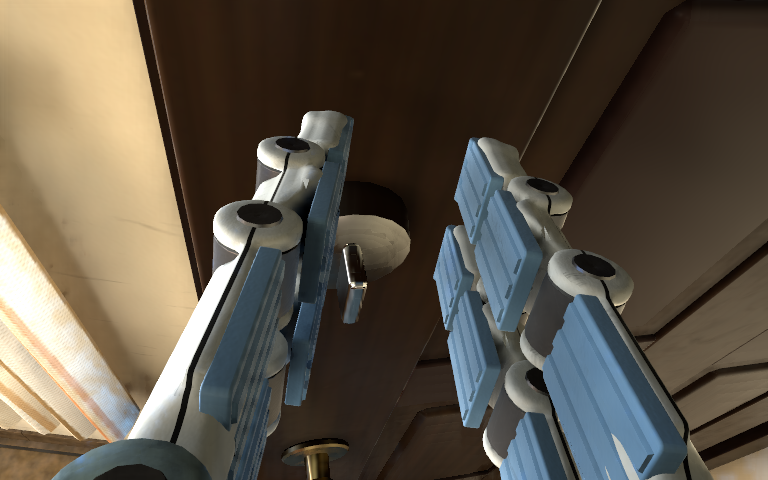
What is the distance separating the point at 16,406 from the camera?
2.654ft

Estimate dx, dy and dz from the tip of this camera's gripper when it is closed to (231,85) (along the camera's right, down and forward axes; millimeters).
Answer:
(-53, -49, 32)

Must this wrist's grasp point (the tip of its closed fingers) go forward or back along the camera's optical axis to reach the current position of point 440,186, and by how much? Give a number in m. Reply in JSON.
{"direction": "forward", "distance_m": 0.096}

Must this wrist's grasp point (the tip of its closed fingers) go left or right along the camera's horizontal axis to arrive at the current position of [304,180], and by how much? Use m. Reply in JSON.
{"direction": "left", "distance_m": 0.020}

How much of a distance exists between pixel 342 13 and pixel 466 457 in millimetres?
646

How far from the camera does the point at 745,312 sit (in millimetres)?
453

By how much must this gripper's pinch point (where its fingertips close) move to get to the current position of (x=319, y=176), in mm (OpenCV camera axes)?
(-17, -12, -34)

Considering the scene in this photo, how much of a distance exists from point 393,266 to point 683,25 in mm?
145

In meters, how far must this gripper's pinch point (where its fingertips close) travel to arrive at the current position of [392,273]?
0.151

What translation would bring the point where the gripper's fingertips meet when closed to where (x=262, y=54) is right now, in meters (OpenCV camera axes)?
(-0.041, -0.056, 0.025)

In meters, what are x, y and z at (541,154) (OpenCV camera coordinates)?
(0.070, -0.038, 0.249)

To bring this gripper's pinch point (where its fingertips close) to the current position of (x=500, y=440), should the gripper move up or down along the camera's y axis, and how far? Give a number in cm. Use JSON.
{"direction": "down", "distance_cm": 4.3}

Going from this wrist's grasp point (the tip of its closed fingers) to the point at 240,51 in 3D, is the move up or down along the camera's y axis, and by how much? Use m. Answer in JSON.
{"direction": "up", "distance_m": 0.056}

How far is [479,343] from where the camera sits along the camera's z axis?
123mm

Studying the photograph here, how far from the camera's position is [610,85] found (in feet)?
0.725

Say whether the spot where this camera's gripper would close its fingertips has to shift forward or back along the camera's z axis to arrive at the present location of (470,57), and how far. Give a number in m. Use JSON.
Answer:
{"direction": "forward", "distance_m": 0.040}

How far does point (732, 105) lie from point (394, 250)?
0.152 m

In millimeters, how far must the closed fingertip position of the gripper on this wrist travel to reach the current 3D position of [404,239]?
93

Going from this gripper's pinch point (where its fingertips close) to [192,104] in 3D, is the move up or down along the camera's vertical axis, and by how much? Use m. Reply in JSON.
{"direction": "up", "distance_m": 0.043}

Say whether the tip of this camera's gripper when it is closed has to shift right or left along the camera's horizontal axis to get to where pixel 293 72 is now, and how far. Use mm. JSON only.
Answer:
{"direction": "left", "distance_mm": 33}
